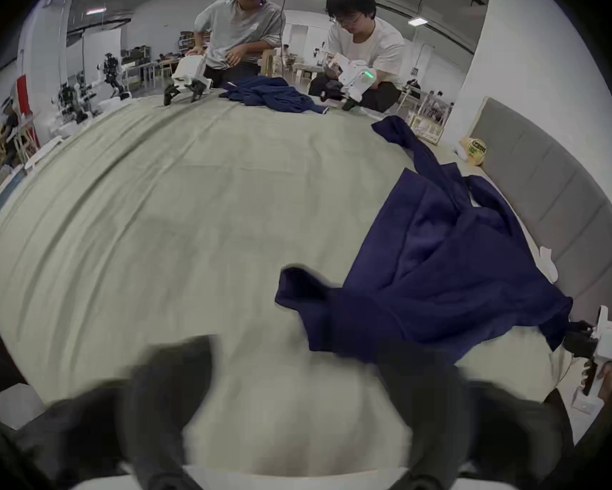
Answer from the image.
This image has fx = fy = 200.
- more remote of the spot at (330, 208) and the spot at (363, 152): The spot at (363, 152)
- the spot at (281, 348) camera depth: 155 millimetres
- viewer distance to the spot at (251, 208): 240 millimetres
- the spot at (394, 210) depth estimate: 273 millimetres
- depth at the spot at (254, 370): 139 millimetres
